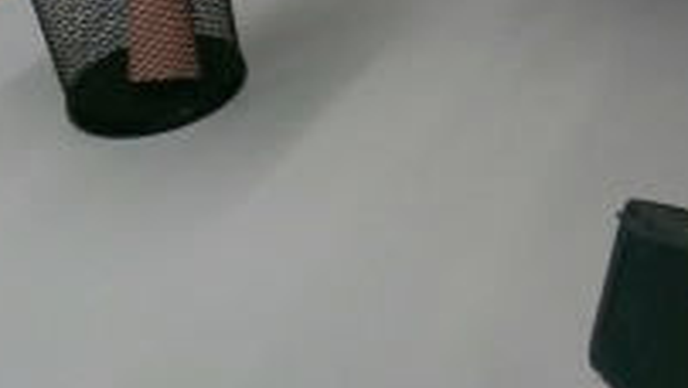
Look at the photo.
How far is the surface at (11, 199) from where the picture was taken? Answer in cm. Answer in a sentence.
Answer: Along the camera's viewing axis, the surface at (11, 199) is 27.7 centimeters out.
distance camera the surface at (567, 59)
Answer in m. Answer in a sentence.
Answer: In camera coordinates, the surface at (567, 59) has a depth of 0.319 meters.
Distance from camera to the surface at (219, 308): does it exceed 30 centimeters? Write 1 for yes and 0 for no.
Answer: 0
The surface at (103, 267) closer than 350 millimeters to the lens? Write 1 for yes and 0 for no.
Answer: 1
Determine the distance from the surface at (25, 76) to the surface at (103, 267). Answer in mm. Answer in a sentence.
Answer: distance from the surface at (25, 76) to the surface at (103, 267) is roughly 178 millimeters
